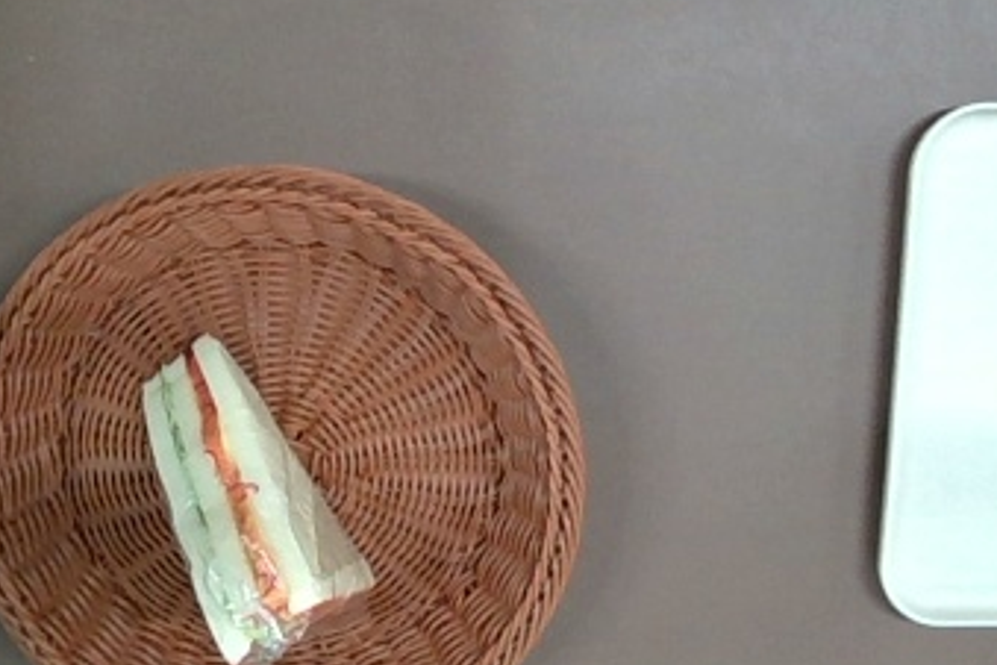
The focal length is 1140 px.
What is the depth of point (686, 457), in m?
0.581
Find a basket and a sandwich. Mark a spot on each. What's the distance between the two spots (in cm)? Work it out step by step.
Basket: at (460, 598), depth ≈ 57.3 cm
Sandwich: at (248, 507), depth ≈ 48.9 cm
Offset in the image plane ≈ 10.9 cm
Depth offset = 57.3 - 48.9 = 8.4 cm
Distance = √(offset in the image plane² + depth offset²) = √(10.9² + 8.4²) = 13.8 cm
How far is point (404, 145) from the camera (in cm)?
55.3
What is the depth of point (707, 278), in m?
0.564
